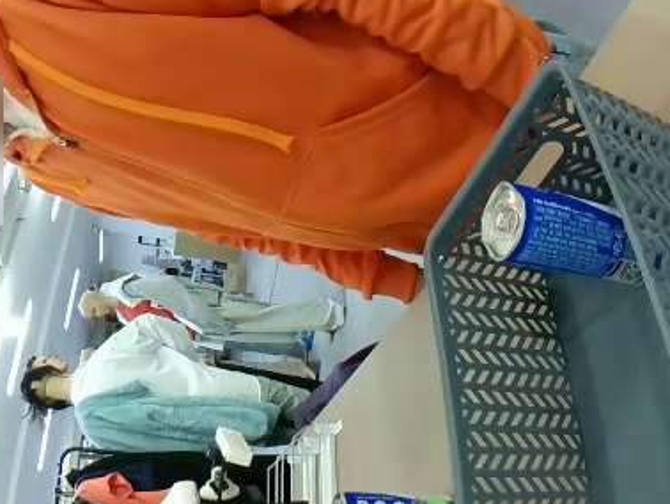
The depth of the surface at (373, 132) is 25.7 in.
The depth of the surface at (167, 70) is 23.1 in.
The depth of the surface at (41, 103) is 23.6 in.
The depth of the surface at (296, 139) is 25.3 in.
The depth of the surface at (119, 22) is 21.9 in.
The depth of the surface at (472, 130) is 26.9 in.
